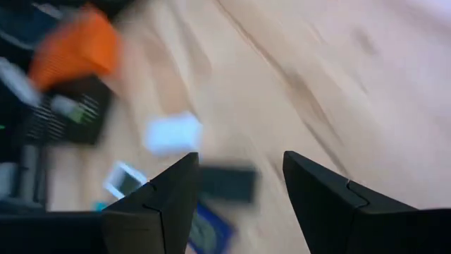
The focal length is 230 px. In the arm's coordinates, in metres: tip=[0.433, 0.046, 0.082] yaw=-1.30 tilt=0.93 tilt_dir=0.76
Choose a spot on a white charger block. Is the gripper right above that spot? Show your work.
White charger block: pixel (174, 131)
Going straight down, the gripper lands at: (300, 190)
Gap right in the image: about -0.123 m
Gap up in the image: about 0.069 m
Image right, in the arm's axes = (cos(yaw), sin(yaw)) = (cos(-1.30), sin(-1.30)) = (0.267, -0.964)
Image up, in the arm's axes = (-sin(yaw), cos(yaw)) = (0.964, 0.267)
Move = gap right * image right + gap up * image up = -0.123 * (0.267, -0.964) + 0.069 * (0.964, 0.267) = (0.034, 0.137) m
Goal = tip + move = (0.433, 0.046) + (0.034, 0.137) = (0.467, 0.183) m
Length of the move = sqrt(0.034^2 + 0.137^2) = 0.141 m
Lined up (within 0.02 m)? 0.141 >= 0.02, so no
